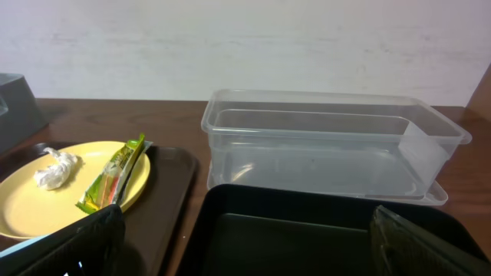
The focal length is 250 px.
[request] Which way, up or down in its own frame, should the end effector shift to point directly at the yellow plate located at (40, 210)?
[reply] Down
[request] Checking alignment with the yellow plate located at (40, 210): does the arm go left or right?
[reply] Left
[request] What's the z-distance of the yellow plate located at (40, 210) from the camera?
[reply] About 30.3 cm
